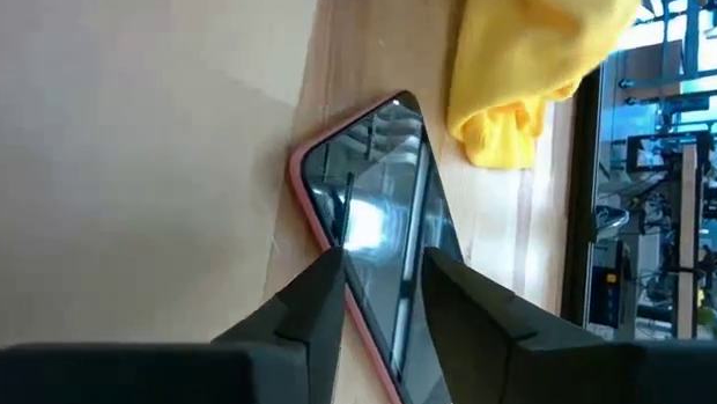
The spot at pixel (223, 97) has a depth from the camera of 10.8 cm.
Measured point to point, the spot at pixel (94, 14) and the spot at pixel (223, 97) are 3.4 cm apart.
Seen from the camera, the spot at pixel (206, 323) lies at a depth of 10.6 cm.
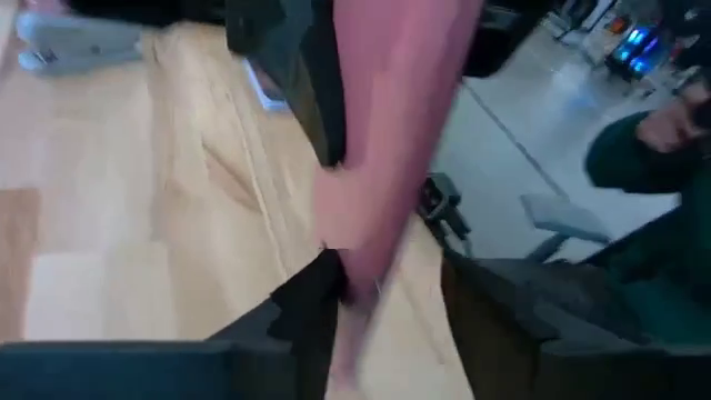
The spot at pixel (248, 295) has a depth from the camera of 33.6 cm.
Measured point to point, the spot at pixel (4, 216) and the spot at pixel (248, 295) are 21.2 cm apart.
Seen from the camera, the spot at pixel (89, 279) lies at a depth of 29.3 cm.
